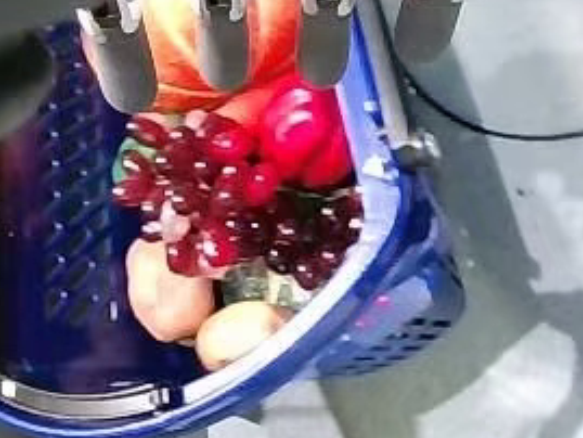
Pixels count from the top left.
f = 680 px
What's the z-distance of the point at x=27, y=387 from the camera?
Roughly 14.9 inches.

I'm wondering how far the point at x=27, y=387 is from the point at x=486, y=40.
Roughly 21.1 inches.

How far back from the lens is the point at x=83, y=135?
Roughly 22.1 inches.

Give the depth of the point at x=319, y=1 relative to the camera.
Roughly 6.4 inches.

